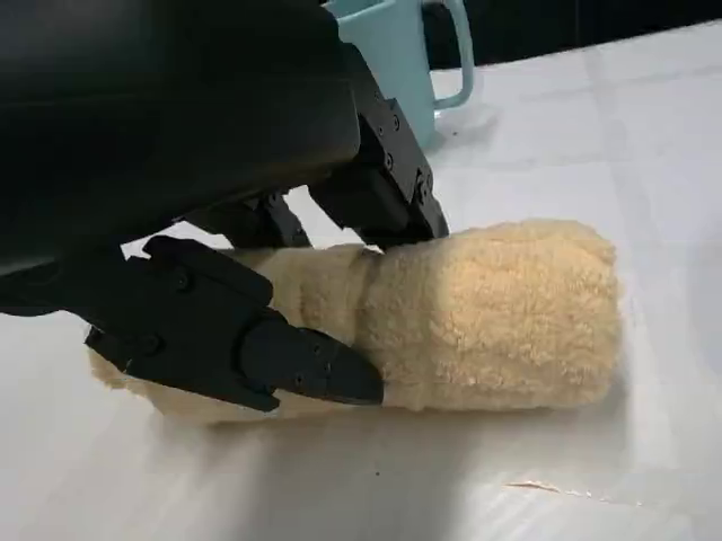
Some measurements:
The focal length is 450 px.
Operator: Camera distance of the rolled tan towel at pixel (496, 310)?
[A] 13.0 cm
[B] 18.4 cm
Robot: A
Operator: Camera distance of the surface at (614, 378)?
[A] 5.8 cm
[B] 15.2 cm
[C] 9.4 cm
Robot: B
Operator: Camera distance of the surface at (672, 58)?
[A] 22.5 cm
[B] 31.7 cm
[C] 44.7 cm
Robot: B
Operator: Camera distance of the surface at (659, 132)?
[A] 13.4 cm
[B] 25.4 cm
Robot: B
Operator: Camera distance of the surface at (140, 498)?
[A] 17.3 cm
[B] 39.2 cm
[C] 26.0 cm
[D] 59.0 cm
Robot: A
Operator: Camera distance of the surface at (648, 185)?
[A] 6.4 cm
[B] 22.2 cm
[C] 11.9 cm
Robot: B
